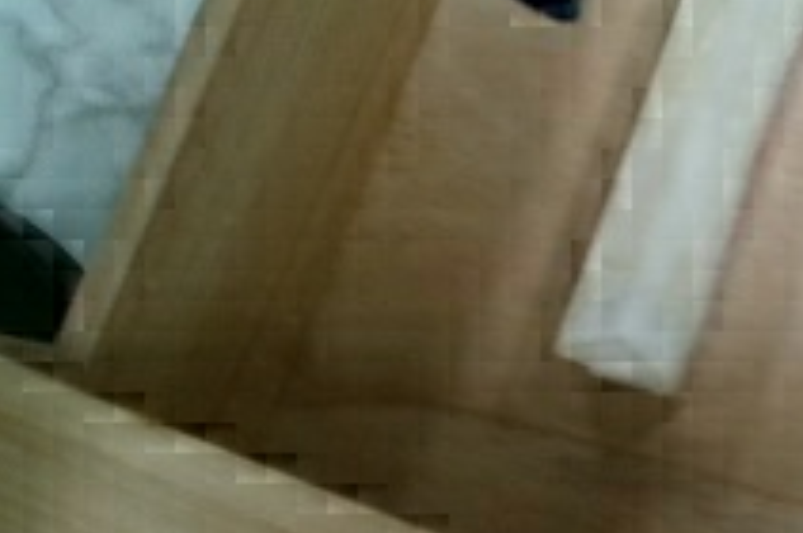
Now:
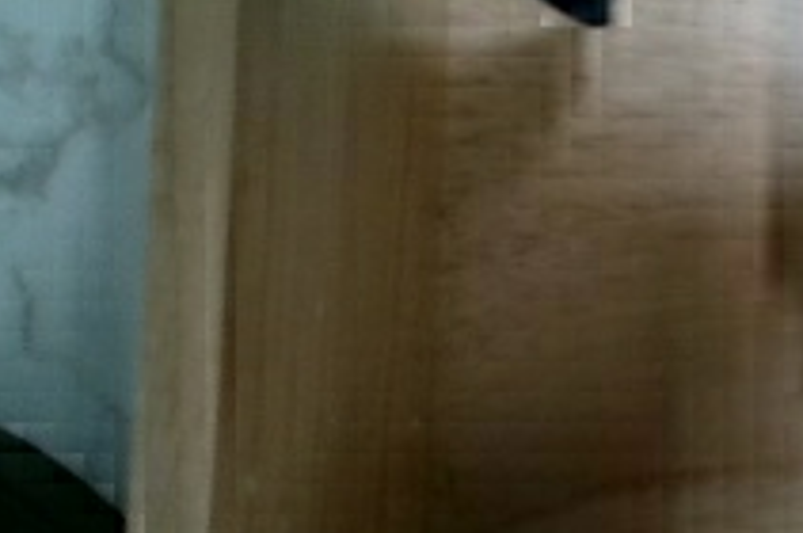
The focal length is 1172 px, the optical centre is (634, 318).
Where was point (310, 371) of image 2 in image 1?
[216, 248]
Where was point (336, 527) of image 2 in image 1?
[209, 342]
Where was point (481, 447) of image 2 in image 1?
[335, 351]
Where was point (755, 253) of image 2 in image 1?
[535, 286]
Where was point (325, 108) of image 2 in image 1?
[272, 117]
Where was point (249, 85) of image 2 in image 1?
[219, 93]
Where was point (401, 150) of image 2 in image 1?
[333, 157]
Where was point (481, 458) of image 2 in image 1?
[333, 357]
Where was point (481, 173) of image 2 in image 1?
[393, 188]
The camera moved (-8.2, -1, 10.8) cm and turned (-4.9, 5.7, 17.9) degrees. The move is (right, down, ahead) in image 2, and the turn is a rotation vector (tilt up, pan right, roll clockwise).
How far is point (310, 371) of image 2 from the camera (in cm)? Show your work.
In image 1: (216, 248)
Lens distortion: small
Corrected for the turn = (216, 248) rotated by (4.9, -5.7, -17.9) degrees = (62, 300)
Shift in x = 62 - 310 = -248 px
Pixels from centre = 62 - 634 = -572 px
Depth = (focal length × move right - pixels from centre × move ahead) / shift = (1172 × (-8.2) - (-572) × 10.8) / (-248) = (-9610.4 - (-6177.6)) / (-248) = -3432.8 / (-248) = 13.8 cm
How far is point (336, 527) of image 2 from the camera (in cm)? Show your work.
In image 1: (209, 342)
Lens distortion: small
Corrected for the turn = (209, 342) rotated by (4.9, -5.7, -17.9) degrees = (89, 395)
Shift in x = 89 - 336 = -247 px
Pixels from centre = 89 - 634 = -545 px
Depth = (focal length × move right - pixels from centre × move ahead) / shift = (1172 × (-8.2) - (-545) × 10.8) / (-247) = (-9610.4 - (-5886)) / (-247) = -3724.4 / (-247) = 15.1 cm
